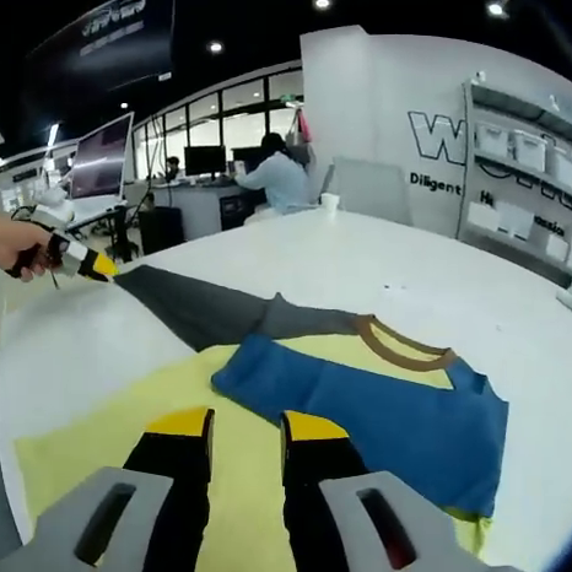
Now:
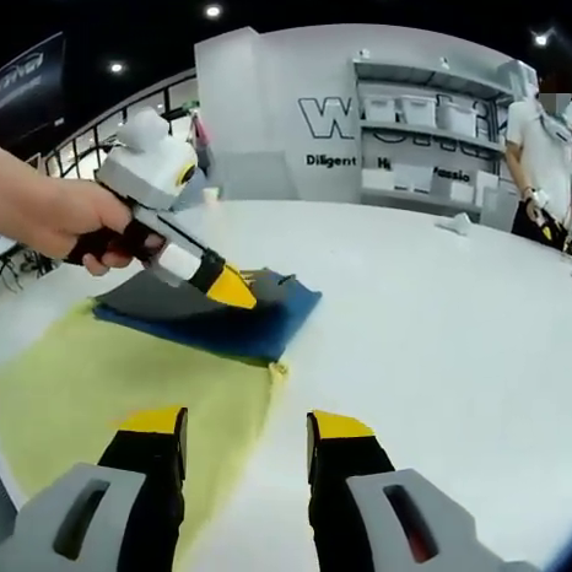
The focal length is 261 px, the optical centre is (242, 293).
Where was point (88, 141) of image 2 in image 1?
[179, 119]
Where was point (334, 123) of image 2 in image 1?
[442, 144]
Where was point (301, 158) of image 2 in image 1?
[405, 176]
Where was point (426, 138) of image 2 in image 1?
[531, 180]
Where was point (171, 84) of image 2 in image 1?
[272, 73]
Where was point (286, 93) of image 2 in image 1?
[396, 103]
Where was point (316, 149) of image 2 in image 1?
[421, 168]
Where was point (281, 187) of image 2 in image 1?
[397, 207]
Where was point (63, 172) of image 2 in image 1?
[148, 145]
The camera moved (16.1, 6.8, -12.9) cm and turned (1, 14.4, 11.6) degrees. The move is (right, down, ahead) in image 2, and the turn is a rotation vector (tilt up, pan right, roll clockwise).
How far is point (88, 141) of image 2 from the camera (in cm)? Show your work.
Match in image 1: (179, 119)
Lens distortion: too large to triangulate
Depth by eye: about 399.0 cm
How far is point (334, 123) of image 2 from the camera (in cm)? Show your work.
Match in image 1: (442, 144)
Lens distortion: too large to triangulate
Depth by eye: about 204.5 cm
